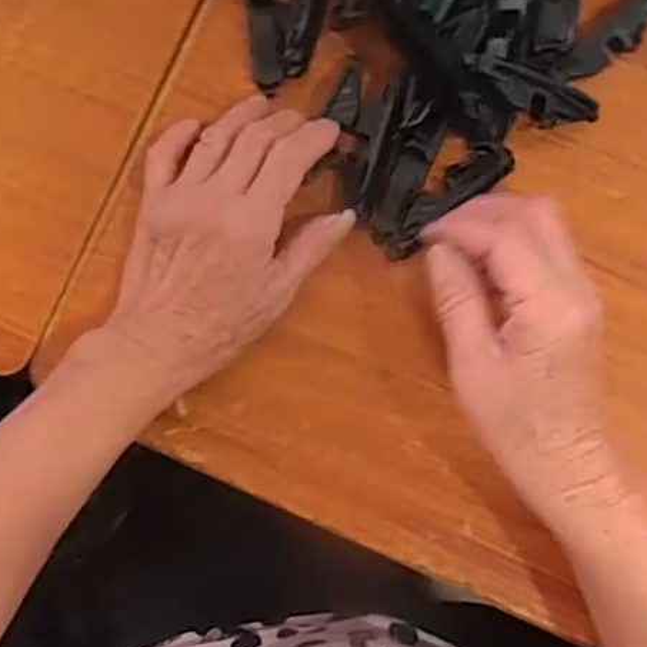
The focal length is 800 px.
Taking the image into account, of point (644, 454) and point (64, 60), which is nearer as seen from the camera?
point (644, 454)

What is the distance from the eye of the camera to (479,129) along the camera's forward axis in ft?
1.346

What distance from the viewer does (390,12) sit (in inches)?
15.42

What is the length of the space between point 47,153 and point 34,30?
0.237ft

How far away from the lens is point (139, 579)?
2.349ft

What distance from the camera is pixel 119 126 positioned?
437mm

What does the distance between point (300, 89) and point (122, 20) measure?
0.109m

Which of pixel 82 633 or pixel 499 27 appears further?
pixel 82 633

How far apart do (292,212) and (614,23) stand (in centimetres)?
19.5

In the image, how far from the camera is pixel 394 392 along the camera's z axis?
1.344 ft

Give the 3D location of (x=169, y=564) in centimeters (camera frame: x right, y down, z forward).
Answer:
(-14.1, 22.0, 71.5)

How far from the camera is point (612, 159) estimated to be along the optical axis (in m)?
0.427

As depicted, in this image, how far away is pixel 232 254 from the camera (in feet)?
1.229

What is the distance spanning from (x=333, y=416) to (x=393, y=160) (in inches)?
5.35

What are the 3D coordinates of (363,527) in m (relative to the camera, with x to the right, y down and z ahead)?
(0.020, 0.105, 0.404)

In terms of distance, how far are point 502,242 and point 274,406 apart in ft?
0.491

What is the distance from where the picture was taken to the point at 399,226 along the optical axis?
0.410 meters

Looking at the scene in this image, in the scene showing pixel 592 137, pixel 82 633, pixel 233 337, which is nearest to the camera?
pixel 233 337

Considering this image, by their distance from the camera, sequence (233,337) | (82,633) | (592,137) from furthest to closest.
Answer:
(82,633), (592,137), (233,337)

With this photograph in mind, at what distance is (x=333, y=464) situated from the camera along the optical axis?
41.0 cm

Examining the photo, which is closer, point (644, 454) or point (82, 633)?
point (644, 454)

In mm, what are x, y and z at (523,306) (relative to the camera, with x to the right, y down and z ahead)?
(81, -6, 324)

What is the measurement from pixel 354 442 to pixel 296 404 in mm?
36
